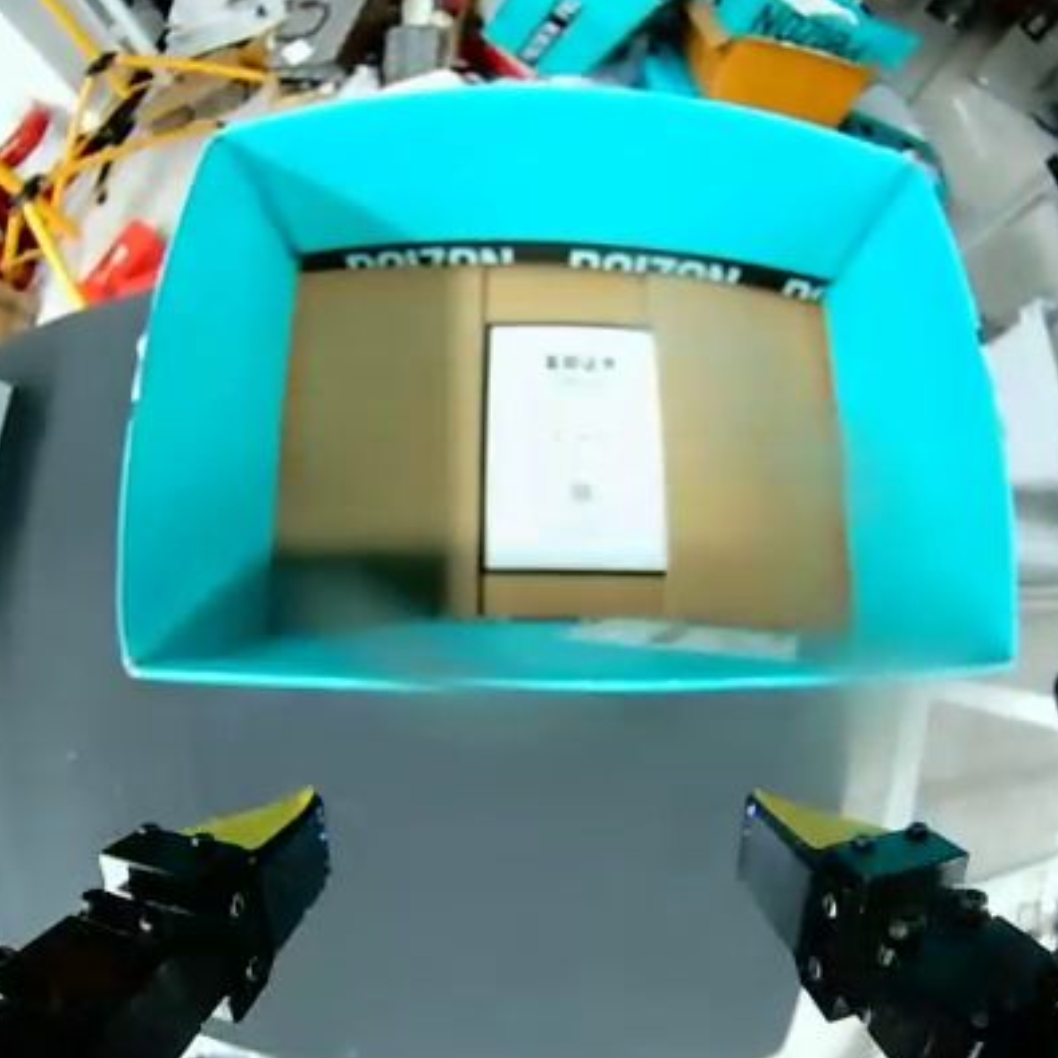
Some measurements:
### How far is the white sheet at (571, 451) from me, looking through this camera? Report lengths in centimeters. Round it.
35 centimeters

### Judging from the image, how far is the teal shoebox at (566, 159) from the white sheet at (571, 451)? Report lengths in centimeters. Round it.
18 centimeters

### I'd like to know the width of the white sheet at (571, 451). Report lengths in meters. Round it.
0.11 meters

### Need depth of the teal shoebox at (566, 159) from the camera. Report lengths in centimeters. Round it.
24 centimeters

